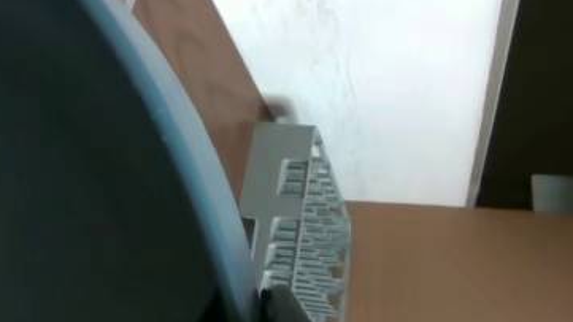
Is it the case that the spot at (x=562, y=40) is closer to the camera than the spot at (x=64, y=262)? Reply YES or NO.
=> NO
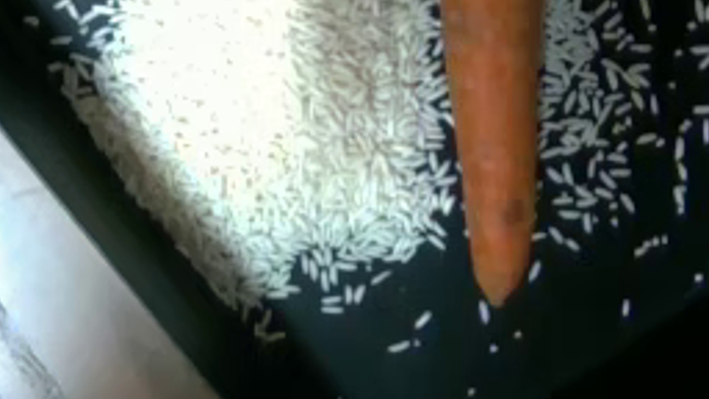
Is it the case that the spot at (x=693, y=228) is closer to the camera than the spot at (x=29, y=120)? Reply YES or NO.
=> NO
